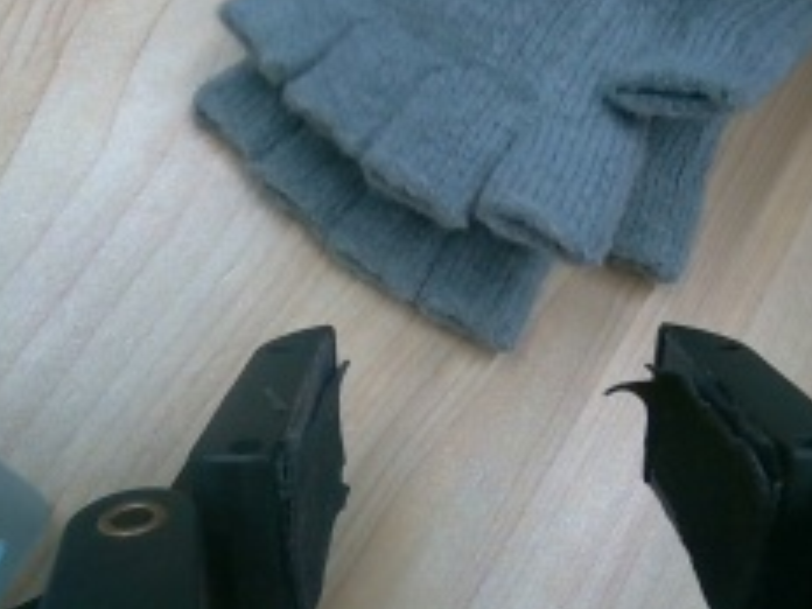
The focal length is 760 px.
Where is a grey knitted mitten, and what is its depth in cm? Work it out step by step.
Position in the image: (467, 274)
Endpoints: (198, 104), (530, 313)
Apparent span = √((530 - 198)² + (313 - 104)²) = 392 px
Real span ≈ 8.9 cm
Depth = focal length × real span / apparent span = 760 × 8.9 / 392 = 17.3 cm
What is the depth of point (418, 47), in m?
0.168
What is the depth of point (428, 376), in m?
0.169
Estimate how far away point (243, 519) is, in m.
0.077
